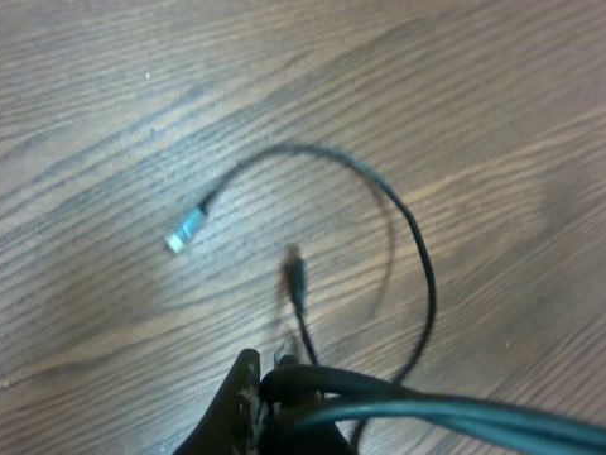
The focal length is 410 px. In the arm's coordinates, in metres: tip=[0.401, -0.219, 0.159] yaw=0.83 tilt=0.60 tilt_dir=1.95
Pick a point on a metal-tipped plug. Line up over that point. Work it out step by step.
Metal-tipped plug: at (179, 238)
Going straight down, the gripper lands at: (196, 301)
Offset right in the picture ≈ -0.011 m
Offset up in the picture ≈ 0.039 m
Picture right, in the arm's axes = (cos(yaw), sin(yaw)) = (cos(0.83), sin(0.83)) = (0.675, 0.738)
Picture up, in the arm's axes = (-sin(yaw), cos(yaw)) = (-0.738, 0.675)
Move = offset right * picture right + offset up * picture up = -0.011 * (0.675, 0.738) + 0.039 * (-0.738, 0.675) = (-0.036, 0.018) m
New position = tip + move = (0.401, -0.219) + (-0.036, 0.018) = (0.365, -0.201) m
Distance to move = sqrt((-0.036)^2 + 0.018^2) = 0.040 m
Lined up to begin with (within 0.02 m)? 0.040 >= 0.02, so no
